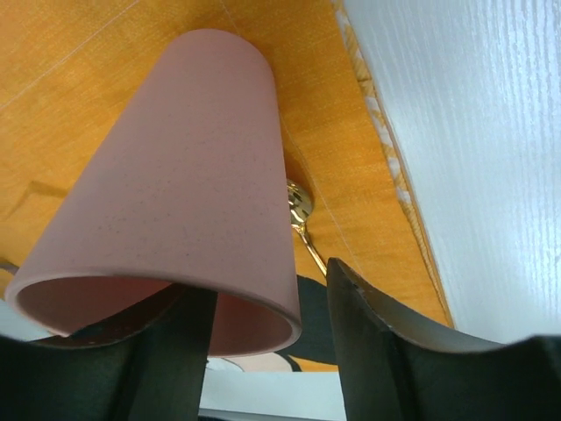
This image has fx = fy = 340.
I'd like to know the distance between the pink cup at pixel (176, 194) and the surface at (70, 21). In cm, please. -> 15.7
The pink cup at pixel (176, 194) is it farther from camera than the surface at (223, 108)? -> no
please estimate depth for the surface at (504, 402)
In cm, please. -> 4.1
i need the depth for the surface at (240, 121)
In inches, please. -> 5.0
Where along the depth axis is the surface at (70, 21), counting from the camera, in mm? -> 184
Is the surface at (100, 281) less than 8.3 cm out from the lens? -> no
